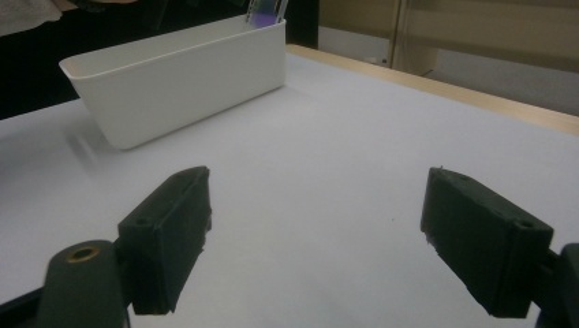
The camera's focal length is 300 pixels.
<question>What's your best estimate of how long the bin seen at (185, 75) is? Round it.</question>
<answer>10 in</answer>
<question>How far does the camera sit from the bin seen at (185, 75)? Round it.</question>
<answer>14 in</answer>
